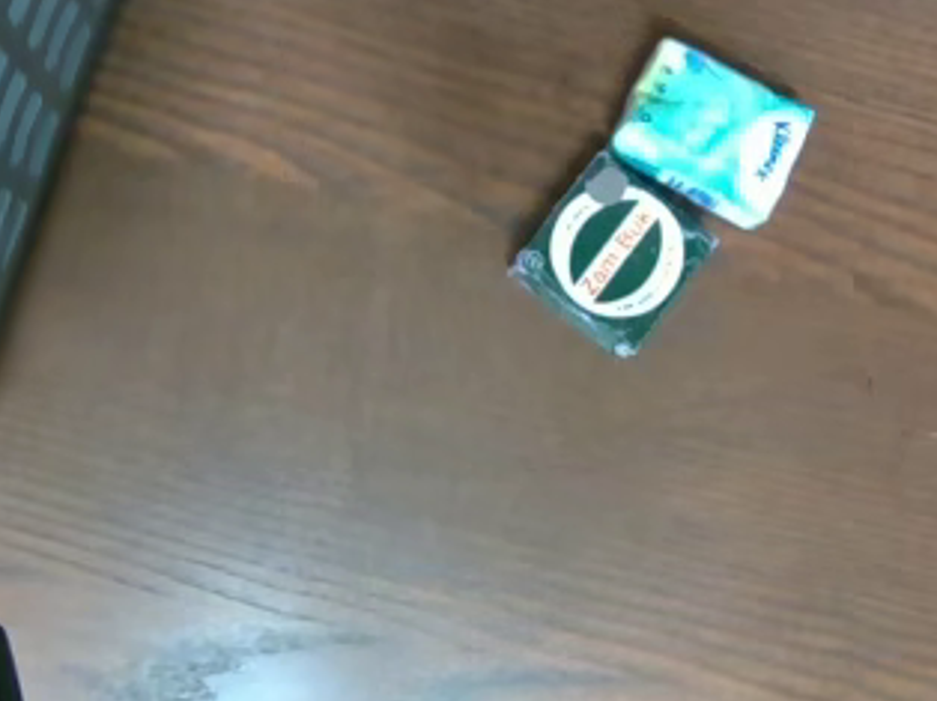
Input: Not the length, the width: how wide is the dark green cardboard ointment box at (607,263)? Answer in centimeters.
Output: 6.3cm
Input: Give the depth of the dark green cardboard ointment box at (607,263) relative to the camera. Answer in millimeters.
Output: 400mm
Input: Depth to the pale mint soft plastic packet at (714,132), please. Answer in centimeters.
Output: 40.1cm
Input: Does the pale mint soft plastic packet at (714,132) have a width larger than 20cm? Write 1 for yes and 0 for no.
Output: 0
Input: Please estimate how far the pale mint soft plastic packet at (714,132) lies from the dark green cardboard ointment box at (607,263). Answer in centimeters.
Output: 7.0cm
